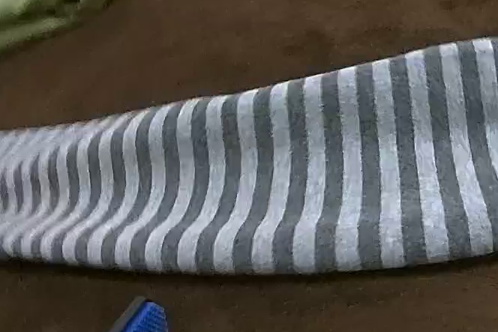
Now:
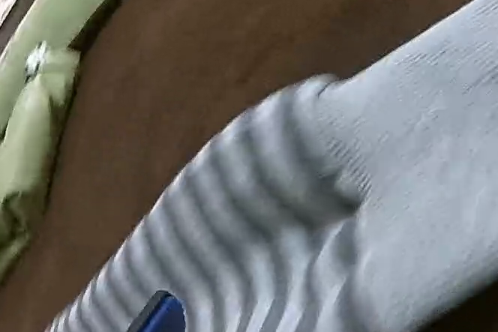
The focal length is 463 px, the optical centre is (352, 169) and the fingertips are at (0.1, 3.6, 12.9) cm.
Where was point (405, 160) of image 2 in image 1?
out of view
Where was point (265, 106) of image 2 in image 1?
out of view
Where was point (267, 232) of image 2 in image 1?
out of view
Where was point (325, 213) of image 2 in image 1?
out of view
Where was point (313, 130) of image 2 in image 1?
out of view
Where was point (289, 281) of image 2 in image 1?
out of view
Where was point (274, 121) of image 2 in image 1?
out of view
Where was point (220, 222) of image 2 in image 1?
[482, 94]
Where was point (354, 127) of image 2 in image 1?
out of view
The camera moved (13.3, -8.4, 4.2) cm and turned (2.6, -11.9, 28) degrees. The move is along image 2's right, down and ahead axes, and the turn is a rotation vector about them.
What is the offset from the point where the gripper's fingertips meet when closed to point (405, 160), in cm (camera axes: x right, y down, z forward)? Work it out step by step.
In image 1: out of view, so can't triangulate
Depth ≈ 12.6 cm
Right of the camera = (x - centre x) × depth / focal length = (405 - 352) × 12.6 / 463 = 1.4 cm
Down from the camera = (y - centre y) × depth / focal length = (160 - 169) × 12.6 / 463 = -0.2 cm
From the fingertips = (right, down, depth) - fingertips = (1.4, -0.2, 12.6) - (0.1, 3.6, 12.9) = (1.3, -3.8, -0.3) cm
Between the fingers? no
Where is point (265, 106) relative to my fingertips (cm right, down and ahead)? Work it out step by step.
In image 1: out of view, so can't triangulate
Depth ≈ 15.9 cm
Right of the camera = (x - centre x) × depth / focal length = (265 - 352) × 15.9 / 463 = -3.0 cm
Down from the camera = (y - centre y) × depth / focal length = (106 - 169) × 15.9 / 463 = -2.2 cm
From the fingertips = (right, down, depth) - fingertips = (-3.0, -2.2, 15.9) - (0.1, 3.6, 12.9) = (-3.1, -5.8, 3.0) cm
Between the fingers? no
